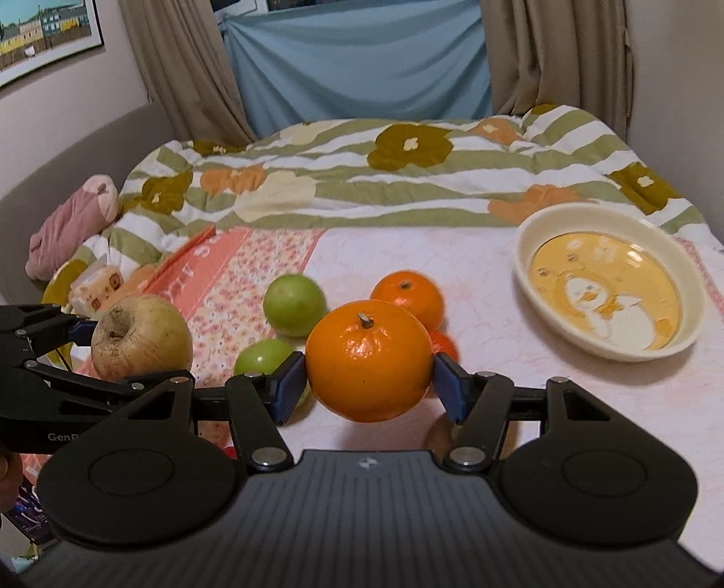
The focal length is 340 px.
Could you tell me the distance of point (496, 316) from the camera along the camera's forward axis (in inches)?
10.30

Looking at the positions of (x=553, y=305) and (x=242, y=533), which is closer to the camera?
(x=242, y=533)

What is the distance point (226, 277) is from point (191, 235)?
2.031 ft

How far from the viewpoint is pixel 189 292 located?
0.35m

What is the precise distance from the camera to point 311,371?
13.0 centimetres

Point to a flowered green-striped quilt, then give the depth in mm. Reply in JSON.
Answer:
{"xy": [362, 181], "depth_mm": 829}

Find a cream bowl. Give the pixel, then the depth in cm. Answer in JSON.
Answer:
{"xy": [530, 244], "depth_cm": 29.1}

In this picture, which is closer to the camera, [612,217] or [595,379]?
[595,379]

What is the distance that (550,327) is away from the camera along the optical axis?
242 millimetres

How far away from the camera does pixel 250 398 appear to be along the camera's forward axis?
83 millimetres

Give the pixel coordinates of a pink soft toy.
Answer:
(73, 222)

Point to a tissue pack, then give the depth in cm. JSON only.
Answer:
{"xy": [97, 287], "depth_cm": 63.0}

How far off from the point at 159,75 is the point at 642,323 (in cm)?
185.9

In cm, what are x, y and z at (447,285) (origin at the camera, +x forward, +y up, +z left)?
(29.8, -0.4, -7.3)

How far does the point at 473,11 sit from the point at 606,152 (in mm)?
813

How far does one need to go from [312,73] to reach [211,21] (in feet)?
1.83

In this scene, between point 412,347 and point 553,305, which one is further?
point 553,305

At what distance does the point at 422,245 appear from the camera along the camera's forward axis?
1.140 ft

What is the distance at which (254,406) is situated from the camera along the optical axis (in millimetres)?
79

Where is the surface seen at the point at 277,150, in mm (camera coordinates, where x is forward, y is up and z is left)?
(1197, 500, 343)

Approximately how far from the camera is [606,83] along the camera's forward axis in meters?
0.94
